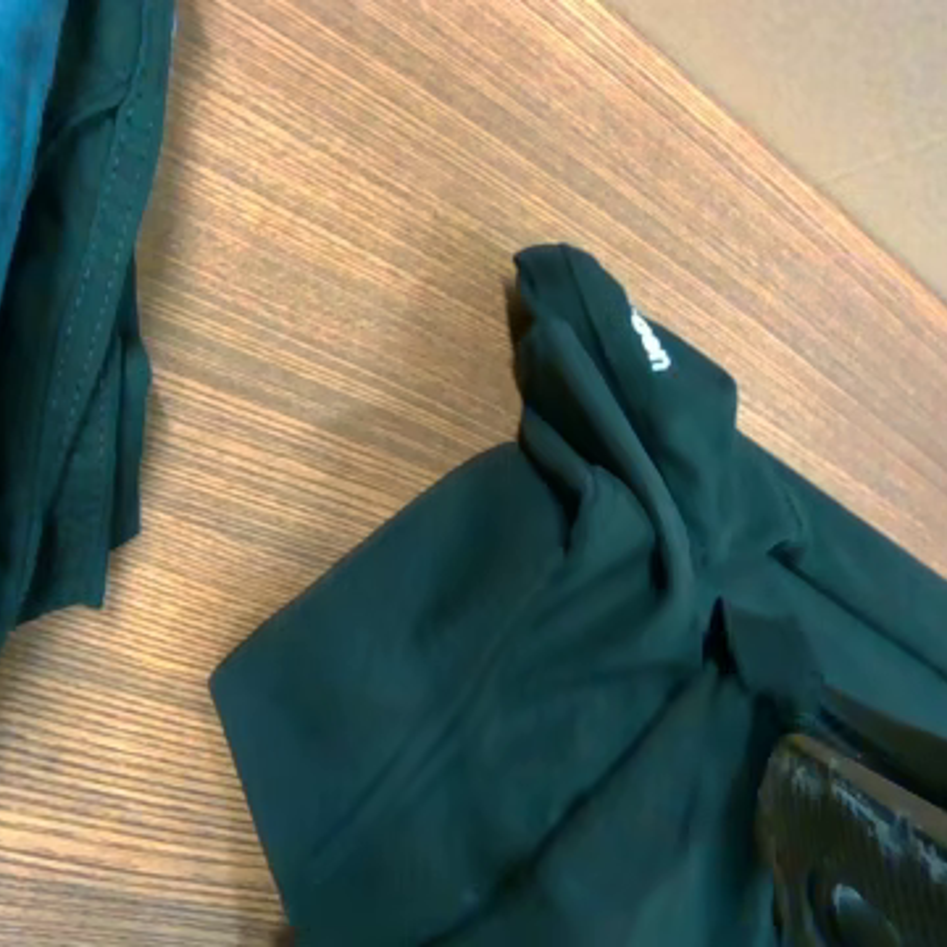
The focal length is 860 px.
The approach-axis offset between the TCP and the dark garment at [506, 708] is 6 inches.
The lateral correction needed for the dark garment at [506, 708] is to the right.
